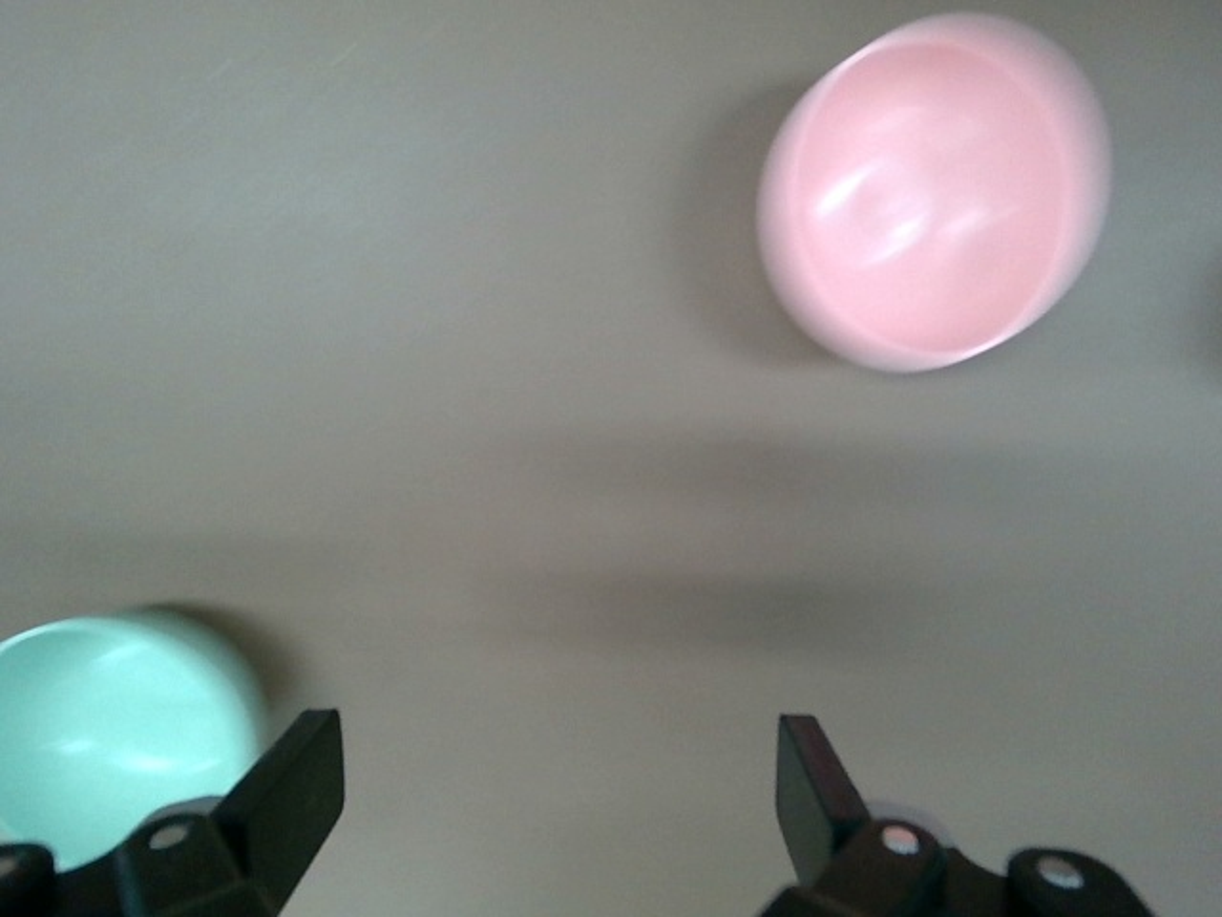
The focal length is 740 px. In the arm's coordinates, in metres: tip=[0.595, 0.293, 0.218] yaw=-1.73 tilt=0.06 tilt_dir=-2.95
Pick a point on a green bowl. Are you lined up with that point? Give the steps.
Green bowl: at (134, 707)
Going straight down, the gripper lands at: (581, 503)
Offset right in the image ≈ -0.239 m
Offset up in the image ≈ -0.104 m
Image right, in the arm's axes = (cos(yaw), sin(yaw)) = (cos(-1.73), sin(-1.73)) = (-0.159, -0.987)
Image up, in the arm's axes = (-sin(yaw), cos(yaw)) = (0.987, -0.159)
Move = offset right × image right + offset up × image up = -0.239 × (-0.159, -0.987) + (-0.104) × (0.987, -0.159) = (-0.065, 0.252) m
Goal = tip + move = (0.595, 0.293) + (-0.065, 0.252) = (0.530, 0.545) m
Length of the move = √((-0.065)² + 0.252²) = 0.260 m
Lined up (within 0.02 m)? 0.260 ≥ 0.02, so no
